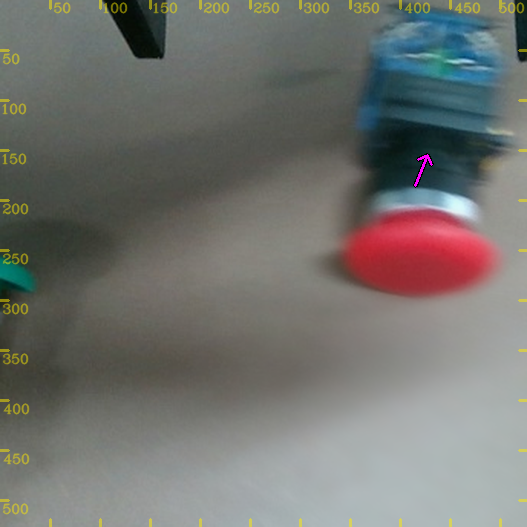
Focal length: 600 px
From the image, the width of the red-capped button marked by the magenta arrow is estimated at 0.038 meters.
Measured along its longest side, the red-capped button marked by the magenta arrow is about 0.084 meters.
